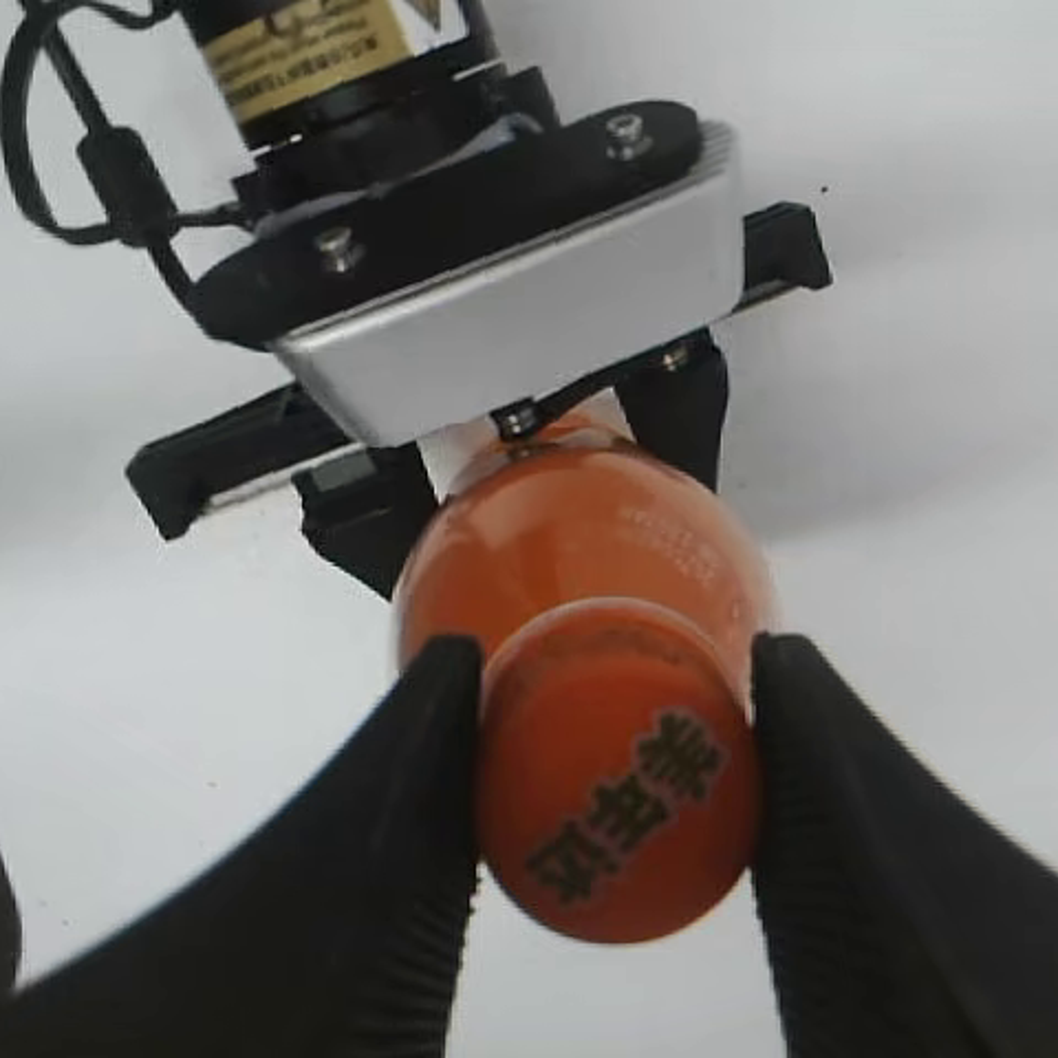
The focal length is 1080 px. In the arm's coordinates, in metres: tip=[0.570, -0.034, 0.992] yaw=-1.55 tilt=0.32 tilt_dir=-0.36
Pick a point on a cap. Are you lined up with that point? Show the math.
Cap: at (616, 801)
Going straight down, the gripper lands at: (621, 714)
Offset right in the picture ~ -0.003 m
Offset up in the picture ~ -0.002 m
Picture right, in the arm's axes = (cos(yaw), sin(yaw)) = (cos(-1.55), sin(-1.55)) = (0.021, -1.000)
Picture up, in the arm's axes = (-sin(yaw), cos(yaw)) = (1.000, 0.021)
Move = offset right * picture right + offset up * picture up = -0.003 * (0.021, -1.000) + (-0.002) * (1.000, 0.021) = (-0.002, 0.003) m
Target = tip + move = (0.570, -0.034) + (-0.002, 0.003) = (0.568, -0.031) m
Distance to move = sqrt((-0.002)**2 + 0.003**2) = 0.004 m
Lined up (within 0.02 m)? 0.004 < 0.02, so yes
